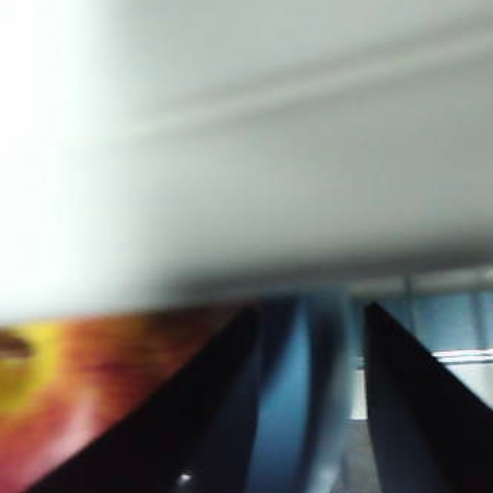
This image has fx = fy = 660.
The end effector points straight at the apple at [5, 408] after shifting 6.2 centimeters left and 2.1 centimeters down.
